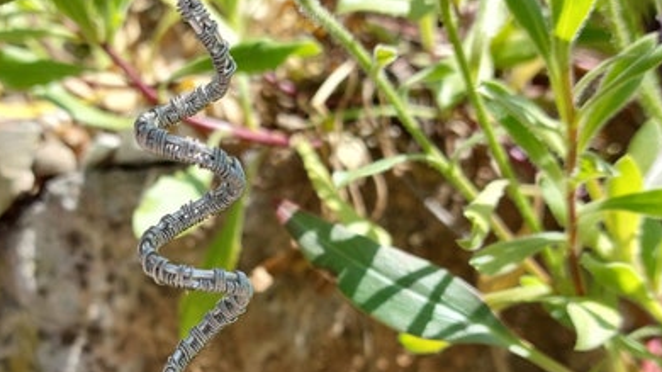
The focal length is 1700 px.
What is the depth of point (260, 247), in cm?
29.0
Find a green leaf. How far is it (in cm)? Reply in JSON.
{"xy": [398, 284], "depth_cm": 25.1}
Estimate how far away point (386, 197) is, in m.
0.297
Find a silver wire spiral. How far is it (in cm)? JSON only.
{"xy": [202, 279], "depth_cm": 21.4}
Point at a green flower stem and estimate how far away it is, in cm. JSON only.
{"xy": [469, 80], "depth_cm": 23.9}
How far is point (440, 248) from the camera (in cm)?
29.7
